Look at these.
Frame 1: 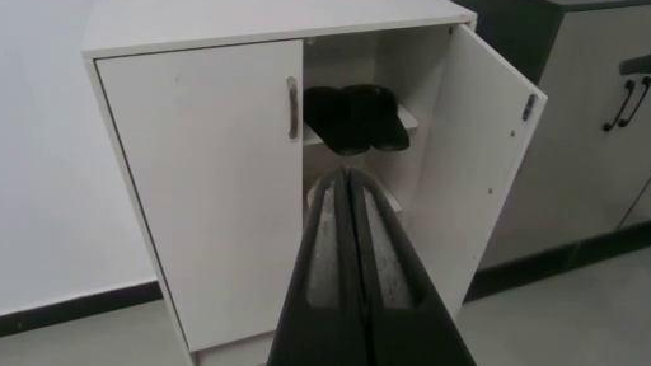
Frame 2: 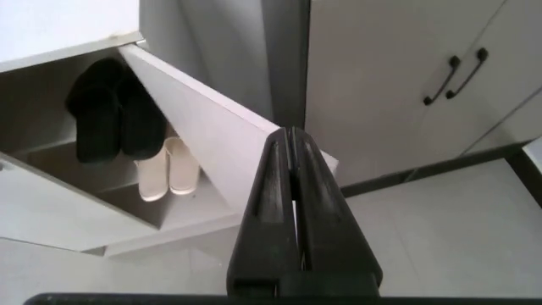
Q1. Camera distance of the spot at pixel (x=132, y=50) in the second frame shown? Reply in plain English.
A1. Looking through the camera, the spot at pixel (x=132, y=50) in the second frame shown is about 29.7 centimeters away.

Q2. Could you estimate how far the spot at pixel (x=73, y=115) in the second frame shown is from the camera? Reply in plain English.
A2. From the look of it, the spot at pixel (x=73, y=115) in the second frame shown is 50.7 centimeters from the camera.

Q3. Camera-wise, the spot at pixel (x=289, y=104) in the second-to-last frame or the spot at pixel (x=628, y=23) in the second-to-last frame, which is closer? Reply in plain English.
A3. Comparing the spot at pixel (x=289, y=104) in the second-to-last frame and the spot at pixel (x=628, y=23) in the second-to-last frame, the smaller distance from the camera belongs to the spot at pixel (x=289, y=104) in the second-to-last frame.

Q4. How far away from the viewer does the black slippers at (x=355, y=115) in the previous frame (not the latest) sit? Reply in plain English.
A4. The z-distance from the camera to the black slippers at (x=355, y=115) in the previous frame (not the latest) is 66.0 centimeters.

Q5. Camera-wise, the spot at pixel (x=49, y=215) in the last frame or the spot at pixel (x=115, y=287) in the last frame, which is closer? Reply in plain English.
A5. Out of the spot at pixel (x=49, y=215) in the last frame and the spot at pixel (x=115, y=287) in the last frame, closest to the camera is the spot at pixel (x=49, y=215) in the last frame.

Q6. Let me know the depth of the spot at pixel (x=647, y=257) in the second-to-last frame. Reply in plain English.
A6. The photo places the spot at pixel (x=647, y=257) in the second-to-last frame at a depth of 117.8 centimeters.

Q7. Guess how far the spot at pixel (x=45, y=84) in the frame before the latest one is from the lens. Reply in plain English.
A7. Seen from the camera, the spot at pixel (x=45, y=84) in the frame before the latest one lies at a depth of 63.0 centimeters.

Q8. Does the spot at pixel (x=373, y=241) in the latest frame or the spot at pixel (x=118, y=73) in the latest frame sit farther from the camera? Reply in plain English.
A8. Of the spot at pixel (x=373, y=241) in the latest frame and the spot at pixel (x=118, y=73) in the latest frame, the one with the larger depth is the spot at pixel (x=373, y=241) in the latest frame.

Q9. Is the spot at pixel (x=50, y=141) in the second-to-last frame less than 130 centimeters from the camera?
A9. yes

